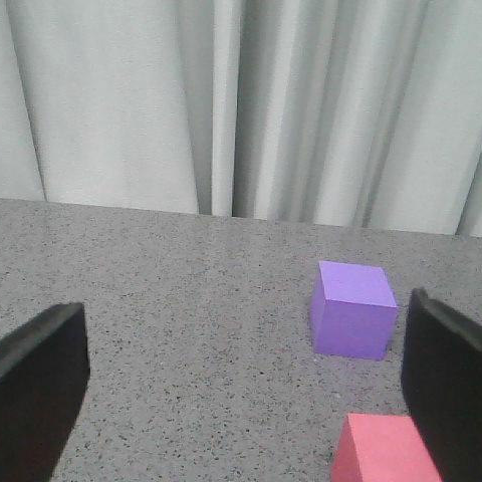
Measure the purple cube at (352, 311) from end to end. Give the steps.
Physical size ≈ 8.2 cm
Edges: (348, 355), (358, 265)
Size in the image = sqrt((358 - 348)^2 + (355 - 265)^2) = 91 px
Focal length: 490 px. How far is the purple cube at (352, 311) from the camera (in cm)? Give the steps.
Depth = focal length * physical size / size in the image = 490 * 8.2 / 91 = 44.2 cm
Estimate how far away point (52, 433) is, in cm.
8.5
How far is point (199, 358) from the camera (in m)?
0.423
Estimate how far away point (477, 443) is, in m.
0.080
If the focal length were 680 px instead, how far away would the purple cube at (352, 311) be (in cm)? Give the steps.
Depth = focal length * physical size / size in the image = 680 * 8.2 / 91 = 61.3 cm
